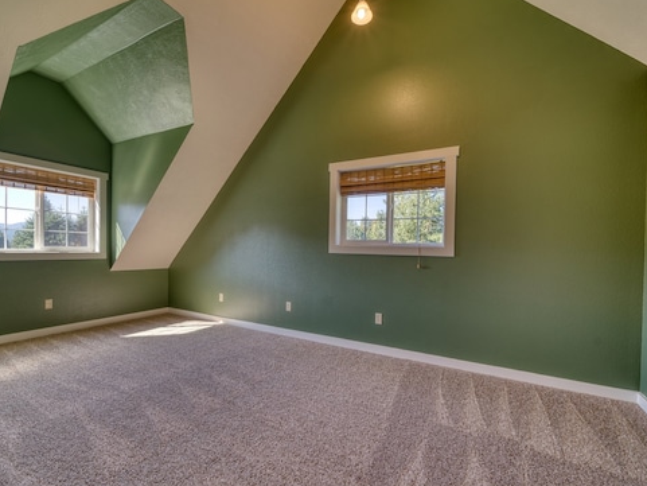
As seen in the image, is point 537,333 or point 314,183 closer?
point 537,333

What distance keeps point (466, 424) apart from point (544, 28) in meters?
3.03

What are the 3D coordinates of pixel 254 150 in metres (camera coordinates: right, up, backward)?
(-0.88, 1.17, -4.10)

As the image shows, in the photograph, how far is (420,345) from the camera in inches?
121

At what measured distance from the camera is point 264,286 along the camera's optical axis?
4.05m

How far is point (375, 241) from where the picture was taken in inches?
135

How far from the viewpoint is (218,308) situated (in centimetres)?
447

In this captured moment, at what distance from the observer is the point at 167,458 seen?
167 centimetres

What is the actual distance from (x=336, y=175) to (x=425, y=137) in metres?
0.98

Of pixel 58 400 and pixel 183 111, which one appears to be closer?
pixel 58 400

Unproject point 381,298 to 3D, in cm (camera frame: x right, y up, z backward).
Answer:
(59, -57, -329)

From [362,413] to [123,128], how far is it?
4.23m

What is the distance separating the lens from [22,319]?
3.55 meters

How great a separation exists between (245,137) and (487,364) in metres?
3.56

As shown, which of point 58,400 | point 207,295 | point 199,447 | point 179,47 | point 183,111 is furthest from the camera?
point 207,295

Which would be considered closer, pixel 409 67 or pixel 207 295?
pixel 409 67

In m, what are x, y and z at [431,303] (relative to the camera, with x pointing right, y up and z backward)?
(1.01, -0.57, -3.04)

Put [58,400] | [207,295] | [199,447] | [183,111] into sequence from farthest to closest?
[207,295]
[183,111]
[58,400]
[199,447]

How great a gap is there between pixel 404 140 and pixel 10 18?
3.04m

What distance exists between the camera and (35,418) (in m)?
2.00

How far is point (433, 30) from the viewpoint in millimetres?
3066

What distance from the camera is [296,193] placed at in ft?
12.5

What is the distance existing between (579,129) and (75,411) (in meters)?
4.13
